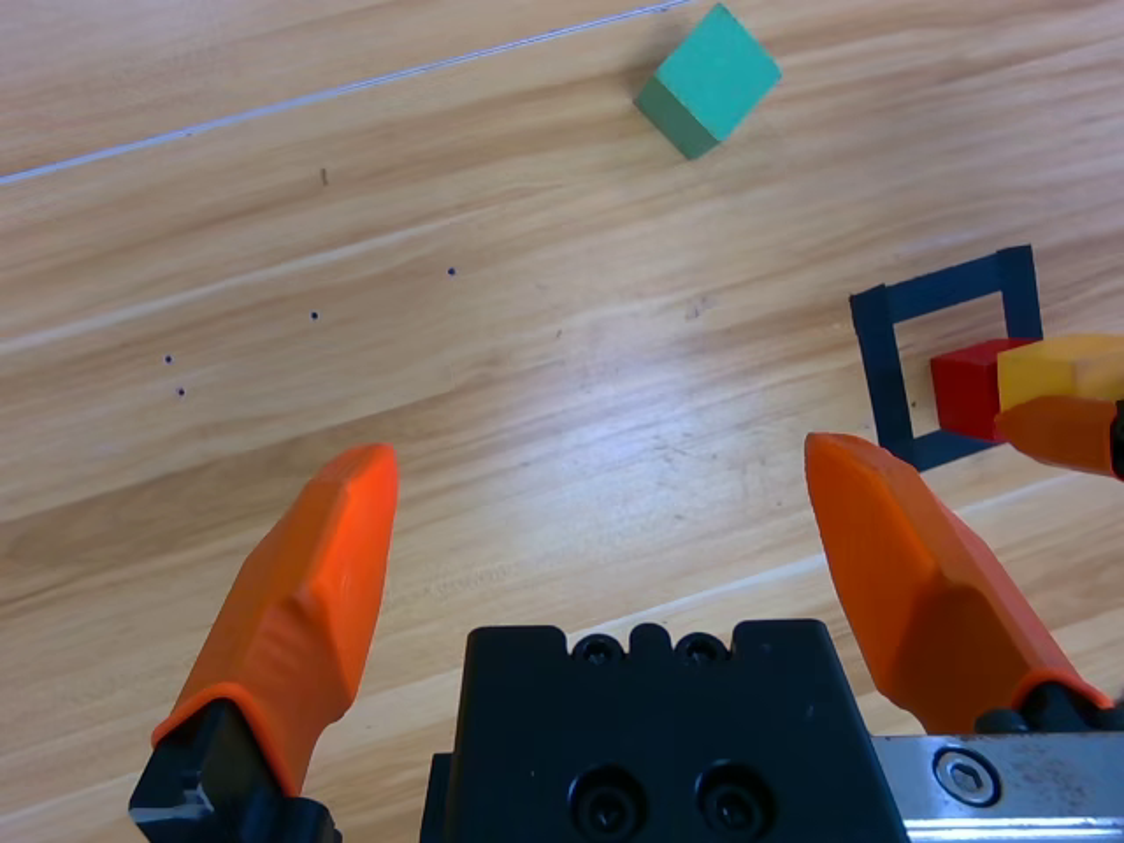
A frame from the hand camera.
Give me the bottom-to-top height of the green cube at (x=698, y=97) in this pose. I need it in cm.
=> 4.1 cm
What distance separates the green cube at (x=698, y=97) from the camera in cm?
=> 28.5 cm
